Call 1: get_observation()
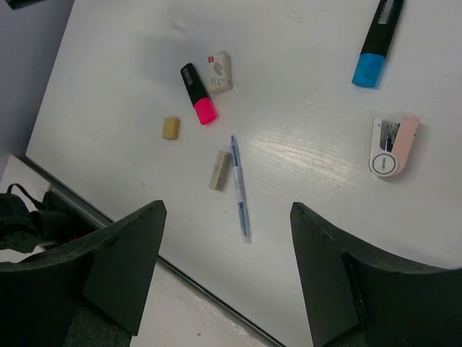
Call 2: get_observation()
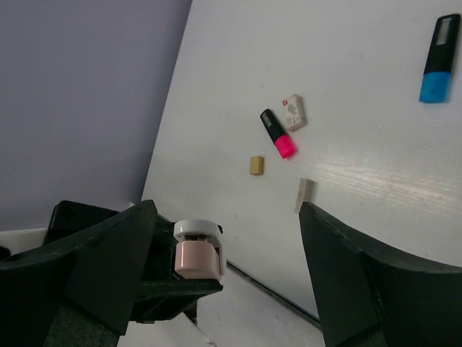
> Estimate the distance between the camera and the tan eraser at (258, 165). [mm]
508 mm
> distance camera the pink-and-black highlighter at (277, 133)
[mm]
482 mm
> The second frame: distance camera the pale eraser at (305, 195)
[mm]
426 mm
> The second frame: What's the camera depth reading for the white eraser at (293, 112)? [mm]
465 mm
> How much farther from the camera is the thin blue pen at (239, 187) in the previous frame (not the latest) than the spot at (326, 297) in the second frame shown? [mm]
270 mm
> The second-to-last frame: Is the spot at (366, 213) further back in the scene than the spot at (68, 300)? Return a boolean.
true
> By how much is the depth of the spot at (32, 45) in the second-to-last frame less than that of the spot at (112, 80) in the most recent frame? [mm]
129 mm
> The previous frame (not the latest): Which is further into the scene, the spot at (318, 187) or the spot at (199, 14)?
the spot at (199, 14)
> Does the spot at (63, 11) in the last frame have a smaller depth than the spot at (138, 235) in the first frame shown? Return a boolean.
false
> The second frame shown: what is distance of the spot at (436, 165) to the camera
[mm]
325 mm
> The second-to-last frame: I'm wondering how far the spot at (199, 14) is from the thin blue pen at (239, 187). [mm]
288 mm
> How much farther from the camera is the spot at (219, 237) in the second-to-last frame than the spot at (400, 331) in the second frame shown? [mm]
326 mm
